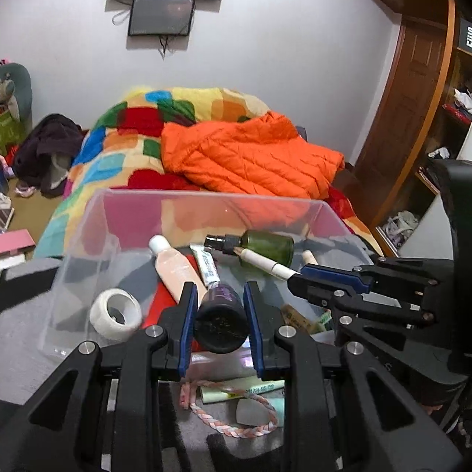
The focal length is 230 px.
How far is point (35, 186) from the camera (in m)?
0.65
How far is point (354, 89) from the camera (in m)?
1.55
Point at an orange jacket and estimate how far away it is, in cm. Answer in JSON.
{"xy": [261, 156], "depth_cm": 51.5}
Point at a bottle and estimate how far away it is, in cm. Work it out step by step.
Pixel: (275, 247)
Endpoints: (212, 235), (293, 252)
Apparent size = √((293 - 212)² + (252 - 235)²) = 83 px
True size ≈ 9.0 cm
Depth = focal length · true size / apparent size = 230 · 9.0 / 83 = 24.9 cm
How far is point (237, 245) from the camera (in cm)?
23.4
